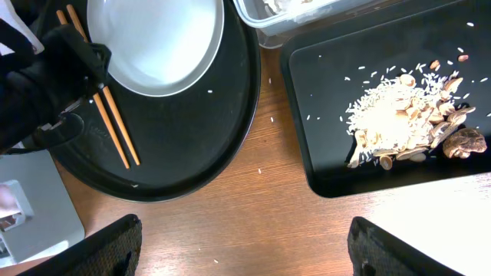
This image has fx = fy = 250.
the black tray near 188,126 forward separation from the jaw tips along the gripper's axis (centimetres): 24.9
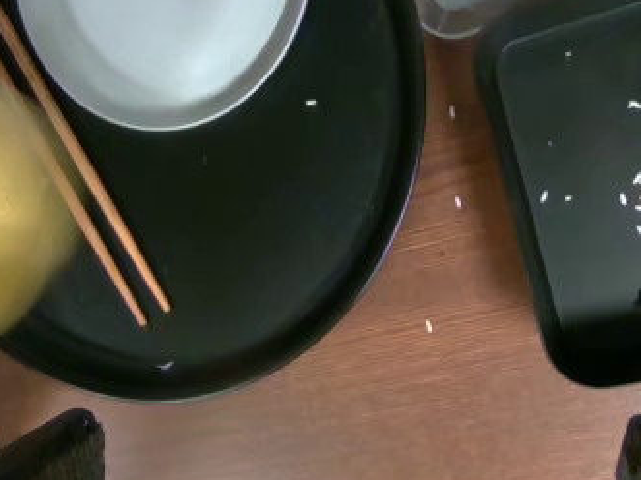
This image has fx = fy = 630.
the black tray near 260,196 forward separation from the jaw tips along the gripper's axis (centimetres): 26.9
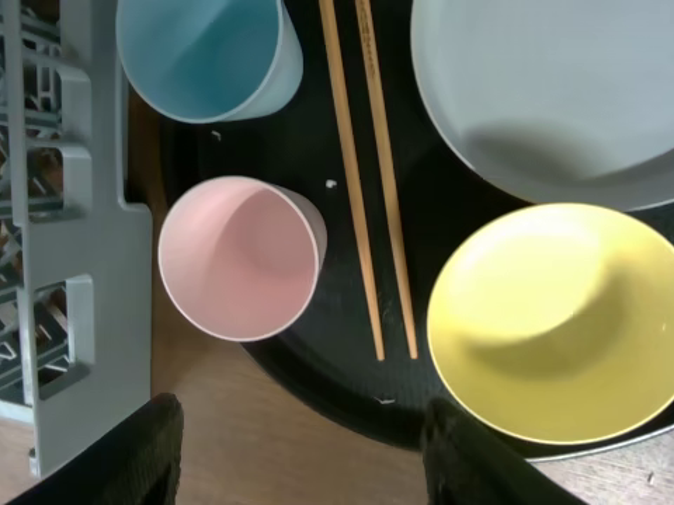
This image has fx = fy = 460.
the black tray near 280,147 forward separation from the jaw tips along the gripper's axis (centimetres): 20.7
